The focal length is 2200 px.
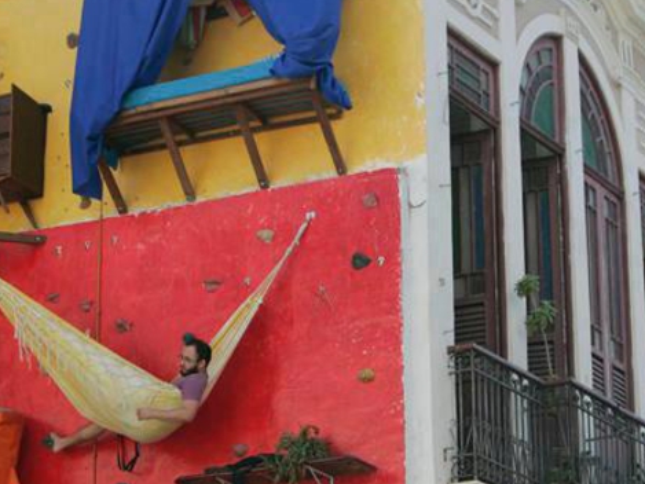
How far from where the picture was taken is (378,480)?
47.2ft

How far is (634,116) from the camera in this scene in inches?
732

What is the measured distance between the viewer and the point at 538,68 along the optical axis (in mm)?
17255

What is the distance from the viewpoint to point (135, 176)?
52.8ft

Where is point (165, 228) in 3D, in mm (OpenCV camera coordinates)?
(-1124, -94, 15804)

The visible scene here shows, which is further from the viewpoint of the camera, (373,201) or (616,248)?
(616,248)

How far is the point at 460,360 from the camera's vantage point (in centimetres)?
1471

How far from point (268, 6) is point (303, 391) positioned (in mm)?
2663

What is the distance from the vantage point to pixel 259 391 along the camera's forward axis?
592 inches

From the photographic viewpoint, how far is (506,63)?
1646 cm

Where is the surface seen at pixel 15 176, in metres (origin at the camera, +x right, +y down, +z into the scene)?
(-2.24, -0.48, 16.12)

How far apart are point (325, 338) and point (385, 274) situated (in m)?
0.60

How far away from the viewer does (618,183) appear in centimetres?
1821

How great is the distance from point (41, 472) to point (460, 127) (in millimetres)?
3948

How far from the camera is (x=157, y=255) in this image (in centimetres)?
1577

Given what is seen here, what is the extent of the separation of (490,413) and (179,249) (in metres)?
2.58

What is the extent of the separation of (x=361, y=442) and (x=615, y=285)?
13.5 feet

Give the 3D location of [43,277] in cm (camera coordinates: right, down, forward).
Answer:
(-205, 26, 1618)

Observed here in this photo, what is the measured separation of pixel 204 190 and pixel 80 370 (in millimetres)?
1665
